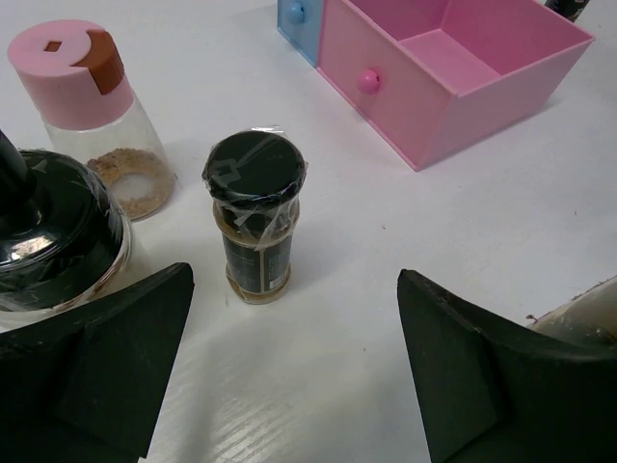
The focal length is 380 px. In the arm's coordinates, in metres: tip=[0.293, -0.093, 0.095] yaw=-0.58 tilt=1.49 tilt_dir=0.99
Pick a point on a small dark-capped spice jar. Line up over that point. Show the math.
Small dark-capped spice jar: at (254, 217)
Where the gripper would land: (285, 347)
Offset right in the image ≈ -0.016 m
Offset up in the image ≈ 0.021 m
Image right, in the arm's axes = (cos(yaw), sin(yaw)) = (cos(-0.58), sin(-0.58)) = (0.836, -0.548)
Image up, in the arm's axes = (-sin(yaw), cos(yaw)) = (0.548, 0.836)
Move = offset right × image right + offset up × image up = -0.016 × (0.836, -0.548) + 0.021 × (0.548, 0.836) = (-0.002, 0.026) m
Target = tip + move = (0.293, -0.093) + (-0.002, 0.026) = (0.291, -0.067) m
Distance to move = √((-0.002)² + 0.026²) = 0.026 m
Already lined up (within 0.02 m)? 0.026 ≥ 0.02, so no
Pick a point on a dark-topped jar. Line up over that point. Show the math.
Dark-topped jar: at (53, 227)
Where the gripper would land: (285, 347)
Offset right in the image ≈ -0.085 m
Offset up in the image ≈ 0.005 m
Image right, in the arm's axes = (cos(yaw), sin(yaw)) = (cos(-0.58), sin(-0.58)) = (0.836, -0.548)
Image up, in the arm's axes = (-sin(yaw), cos(yaw)) = (0.548, 0.836)
Move = offset right × image right + offset up × image up = -0.085 × (0.836, -0.548) + 0.005 × (0.548, 0.836) = (-0.068, 0.051) m
Target = tip + move = (0.293, -0.093) + (-0.068, 0.051) = (0.225, -0.042) m
Distance to move = √((-0.068)² + 0.051²) = 0.085 m
Already lined up (within 0.02 m)? 0.085 ≥ 0.02, so no
